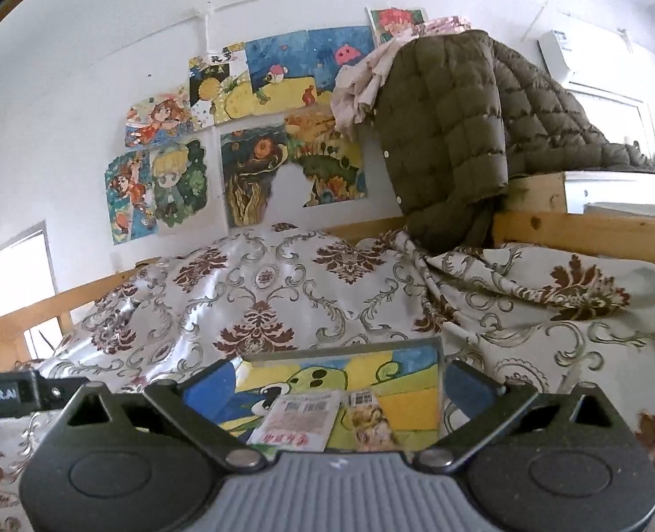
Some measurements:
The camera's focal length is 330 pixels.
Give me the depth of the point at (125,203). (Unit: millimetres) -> 1174 millimetres
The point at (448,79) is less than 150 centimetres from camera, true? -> yep
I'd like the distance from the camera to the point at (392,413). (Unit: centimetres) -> 34.7 centimetres
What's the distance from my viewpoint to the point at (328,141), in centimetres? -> 114.5 centimetres
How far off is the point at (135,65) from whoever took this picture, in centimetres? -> 108.1 centimetres
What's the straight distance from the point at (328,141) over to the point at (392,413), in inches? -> 40.1 inches
